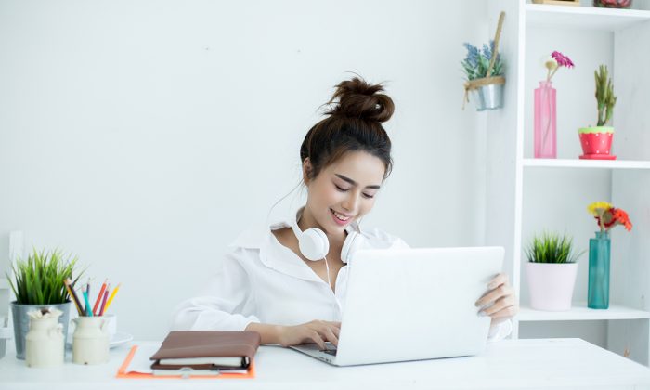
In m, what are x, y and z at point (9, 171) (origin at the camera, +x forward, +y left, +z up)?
(2.55, 1.12, 0.08)

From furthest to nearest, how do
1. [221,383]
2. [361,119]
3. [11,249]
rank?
[11,249], [361,119], [221,383]

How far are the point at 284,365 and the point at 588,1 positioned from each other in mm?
2267

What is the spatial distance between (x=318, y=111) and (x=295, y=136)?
5.0 inches

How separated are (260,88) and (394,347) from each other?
1553 mm

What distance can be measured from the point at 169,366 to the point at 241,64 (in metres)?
1.63

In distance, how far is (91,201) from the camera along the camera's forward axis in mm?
2617

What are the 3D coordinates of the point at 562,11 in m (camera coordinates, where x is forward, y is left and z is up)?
(2.65, -0.88, 0.68)

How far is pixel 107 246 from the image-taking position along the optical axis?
2.64m

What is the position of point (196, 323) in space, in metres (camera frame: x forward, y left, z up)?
(1.72, 0.31, -0.31)

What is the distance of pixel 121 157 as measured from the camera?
8.63 feet

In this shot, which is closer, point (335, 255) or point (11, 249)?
point (335, 255)

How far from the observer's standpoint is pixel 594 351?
158 cm

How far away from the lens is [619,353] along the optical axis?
2920mm

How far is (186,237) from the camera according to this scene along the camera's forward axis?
269 centimetres

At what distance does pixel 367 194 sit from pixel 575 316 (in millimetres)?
1109

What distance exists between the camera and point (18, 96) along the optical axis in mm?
2549

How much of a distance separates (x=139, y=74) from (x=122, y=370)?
5.20 feet

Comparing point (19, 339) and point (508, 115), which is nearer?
point (19, 339)

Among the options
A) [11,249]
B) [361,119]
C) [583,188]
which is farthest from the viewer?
[583,188]

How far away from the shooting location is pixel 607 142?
267 centimetres

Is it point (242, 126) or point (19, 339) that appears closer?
point (19, 339)

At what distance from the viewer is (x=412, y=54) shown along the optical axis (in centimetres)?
283
